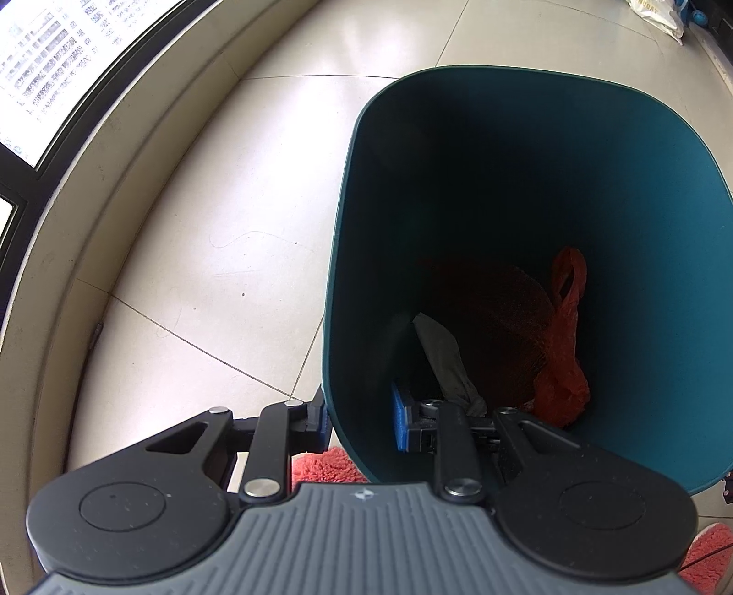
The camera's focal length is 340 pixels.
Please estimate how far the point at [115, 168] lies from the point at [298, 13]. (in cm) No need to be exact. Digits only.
70
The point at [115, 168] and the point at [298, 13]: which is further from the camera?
point at [298, 13]
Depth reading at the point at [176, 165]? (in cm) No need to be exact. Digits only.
71
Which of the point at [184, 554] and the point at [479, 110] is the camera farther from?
point at [479, 110]
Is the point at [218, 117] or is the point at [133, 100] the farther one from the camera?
point at [218, 117]
